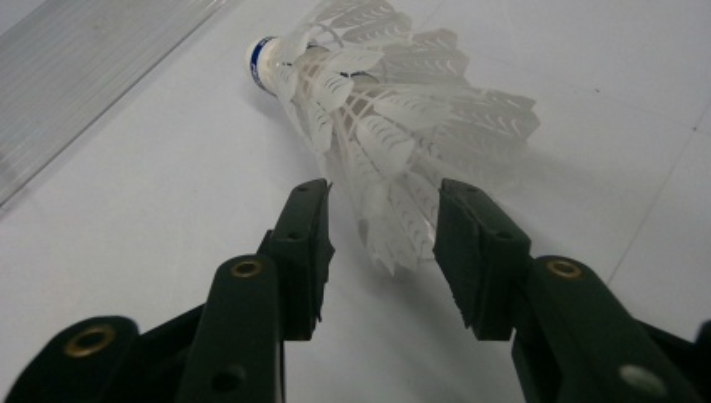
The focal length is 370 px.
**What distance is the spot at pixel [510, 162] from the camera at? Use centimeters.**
~12.9 cm

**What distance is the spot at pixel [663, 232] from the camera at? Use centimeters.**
~11.9 cm

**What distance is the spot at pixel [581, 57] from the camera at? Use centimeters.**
~15.5 cm

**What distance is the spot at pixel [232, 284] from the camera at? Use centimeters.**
~6.6 cm

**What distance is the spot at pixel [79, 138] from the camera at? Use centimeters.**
~20.2 cm

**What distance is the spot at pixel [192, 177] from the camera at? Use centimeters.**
~17.3 cm

